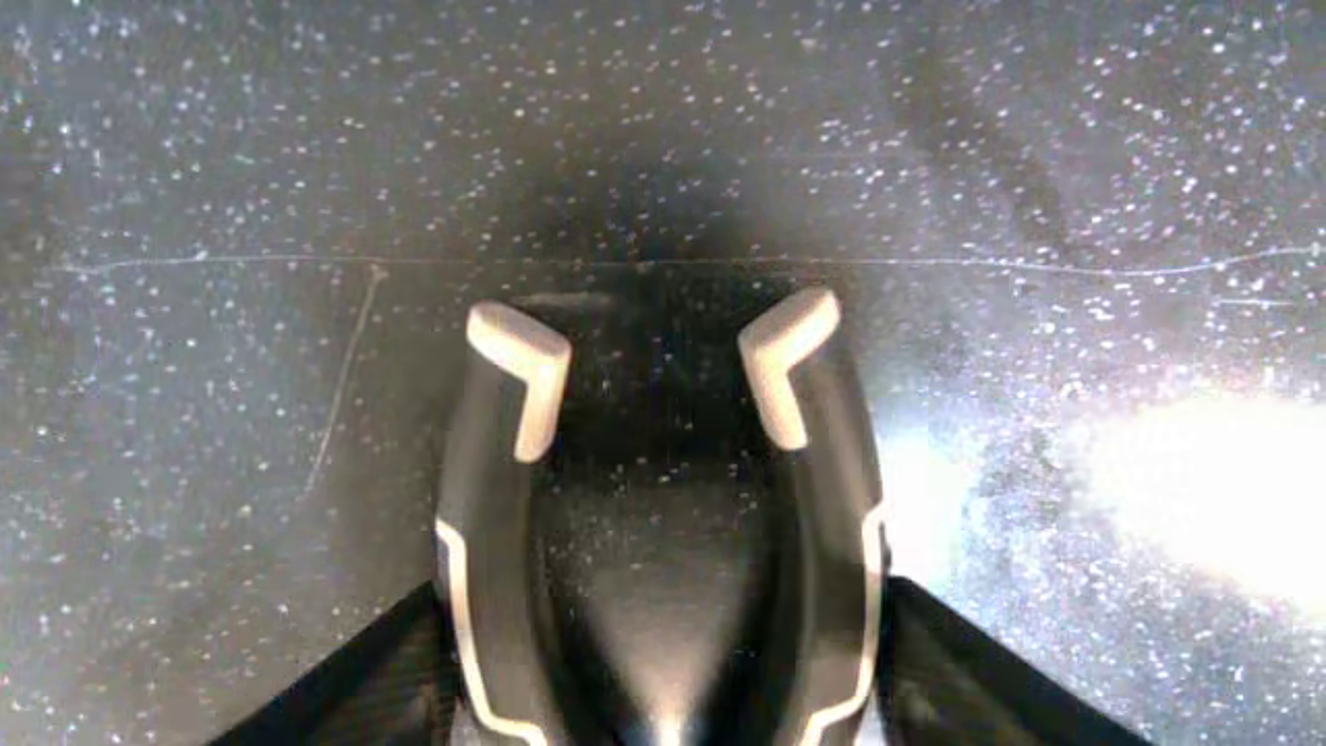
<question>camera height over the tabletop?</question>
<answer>The camera is at 0.088 m.</answer>
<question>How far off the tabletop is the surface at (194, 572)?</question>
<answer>It's 0.000 m up.</answer>
